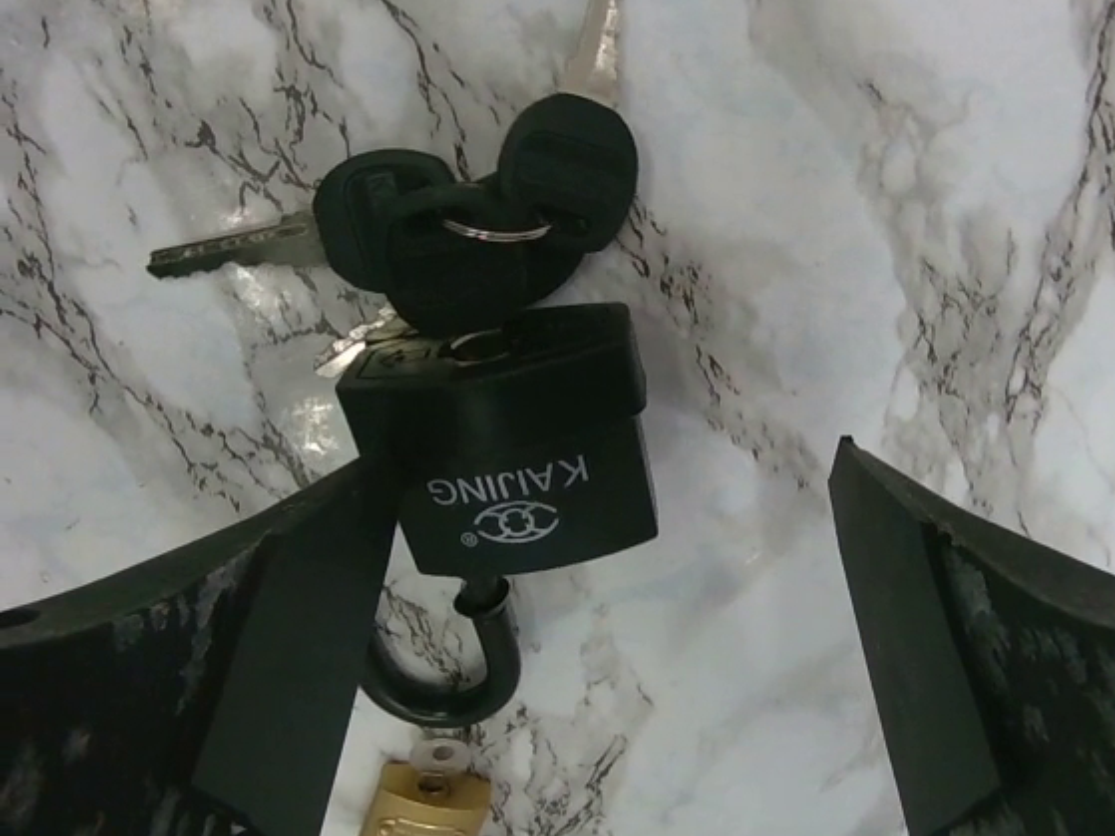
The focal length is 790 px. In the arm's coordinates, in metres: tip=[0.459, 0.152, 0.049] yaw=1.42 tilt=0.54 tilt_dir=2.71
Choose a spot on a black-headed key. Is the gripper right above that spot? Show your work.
Black-headed key: at (569, 154)
Going straight down, the gripper lands at: (608, 458)
Gap right in the picture ≈ -0.005 m
Gap up in the picture ≈ 0.057 m
Picture right, in the arm's axes = (cos(yaw), sin(yaw)) = (cos(1.42), sin(1.42)) = (0.150, 0.989)
Picture up, in the arm's axes = (-sin(yaw), cos(yaw)) = (-0.989, 0.150)
Move = gap right · picture right + gap up · picture up = -0.005 · (0.150, 0.989) + 0.057 · (-0.989, 0.150) = (-0.057, 0.004) m
New position = tip + move = (0.459, 0.152) + (-0.057, 0.004) = (0.402, 0.156) m
Length of the move = √((-0.057)² + 0.004²) = 0.057 m
Lined up (within 0.02 m)? 0.057 ≥ 0.02, so no
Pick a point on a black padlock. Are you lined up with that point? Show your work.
Black padlock: at (507, 427)
Going straight down, the gripper lands at: (608, 458)
Gap right in the picture ≈ -0.020 m
Gap up in the picture ≈ 0.009 m
Picture right, in the arm's axes = (cos(yaw), sin(yaw)) = (cos(1.42), sin(1.42)) = (0.150, 0.989)
Picture up, in the arm's axes = (-sin(yaw), cos(yaw)) = (-0.989, 0.150)
Move = gap right · picture right + gap up · picture up = -0.020 · (0.150, 0.989) + 0.009 · (-0.989, 0.150) = (-0.012, -0.018) m
New position = tip + move = (0.459, 0.152) + (-0.012, -0.018) = (0.447, 0.134) m
Length of the move = √((-0.012)² + (-0.018)²) = 0.022 m
Lined up (within 0.02 m)? 0.022 ≥ 0.02, so no
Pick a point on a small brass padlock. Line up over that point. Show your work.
Small brass padlock: at (419, 807)
Going straight down, the gripper lands at: (608, 458)
Gap right in the picture ≈ -0.050 m
Gap up in the picture ≈ -0.105 m
Picture right, in the arm's axes = (cos(yaw), sin(yaw)) = (cos(1.42), sin(1.42)) = (0.150, 0.989)
Picture up, in the arm's axes = (-sin(yaw), cos(yaw)) = (-0.989, 0.150)
Move = gap right · picture right + gap up · picture up = -0.050 · (0.150, 0.989) + (-0.105) · (-0.989, 0.150) = (0.096, -0.065) m
New position = tip + move = (0.459, 0.152) + (0.096, -0.065) = (0.555, 0.087) m
Length of the move = √(0.096² + (-0.065)²) = 0.116 m
Lined up before moving (within 0.02 m)? 0.116 ≥ 0.02, so no
